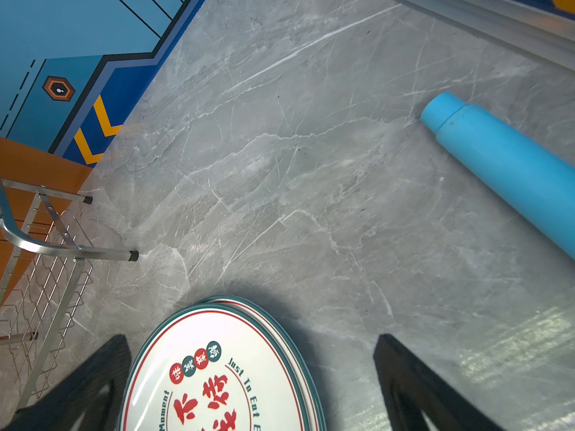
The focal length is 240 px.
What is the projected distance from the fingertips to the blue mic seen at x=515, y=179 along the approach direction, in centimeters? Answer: Something like 7.7 cm.
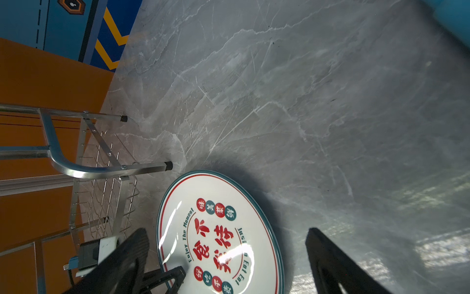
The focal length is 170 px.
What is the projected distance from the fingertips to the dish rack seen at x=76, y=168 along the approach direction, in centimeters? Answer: Something like 12.2 cm.
